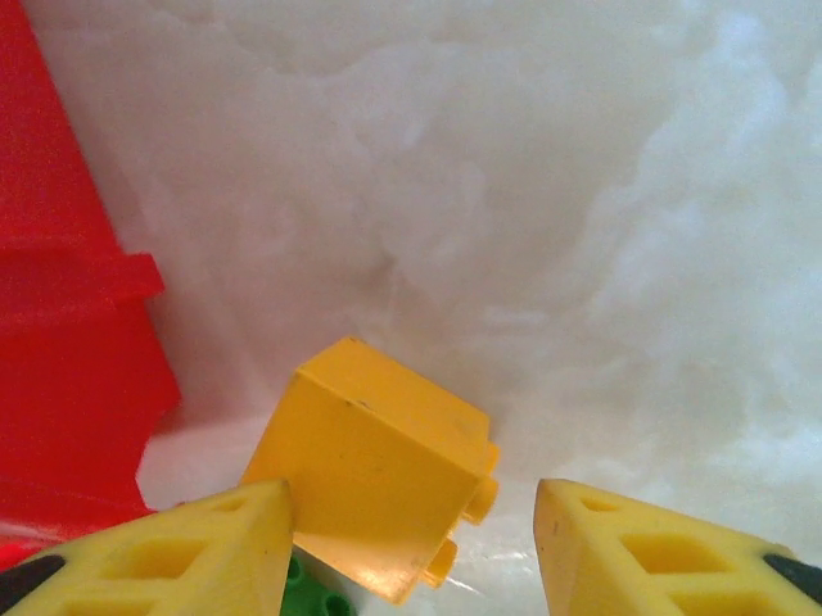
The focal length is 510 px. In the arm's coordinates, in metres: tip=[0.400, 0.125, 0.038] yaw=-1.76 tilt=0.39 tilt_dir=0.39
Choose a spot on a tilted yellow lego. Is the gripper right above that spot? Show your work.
Tilted yellow lego: pixel (374, 467)
Spot straight below the gripper: (414, 504)
Gap right in the picture ≈ -0.007 m
Gap up in the picture ≈ 0.009 m
Picture right, in the arm's axes = (cos(yaw), sin(yaw)) = (cos(-1.76), sin(-1.76)) = (-0.188, -0.982)
Picture up, in the arm's axes = (-sin(yaw), cos(yaw)) = (0.982, -0.188)
Move = gap right * picture right + gap up * picture up = -0.007 * (-0.188, -0.982) + 0.009 * (0.982, -0.188) = (0.010, 0.005) m
New position = tip + move = (0.400, 0.125) + (0.010, 0.005) = (0.410, 0.130) m
Distance to move = sqrt(0.010^2 + 0.005^2) = 0.011 m
Lined up (within 0.02 m)? 0.011 < 0.02, so yes
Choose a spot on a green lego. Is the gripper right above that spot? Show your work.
Green lego: pixel (308, 593)
Spot straight below the gripper: (414, 504)
Gap right in the picture ≈ -0.031 m
Gap up in the picture ≈ -0.038 m
Picture right, in the arm's axes = (cos(yaw), sin(yaw)) = (cos(-1.76), sin(-1.76)) = (-0.188, -0.982)
Picture up, in the arm's axes = (-sin(yaw), cos(yaw)) = (0.982, -0.188)
Move = gap right * picture right + gap up * picture up = -0.031 * (-0.188, -0.982) + (-0.038) * (0.982, -0.188) = (-0.031, 0.038) m
New position = tip + move = (0.400, 0.125) + (-0.031, 0.038) = (0.369, 0.163) m
Distance to move = sqrt((-0.031)^2 + 0.038^2) = 0.049 m
Lined up (within 0.02 m)? 0.049 >= 0.02, so no
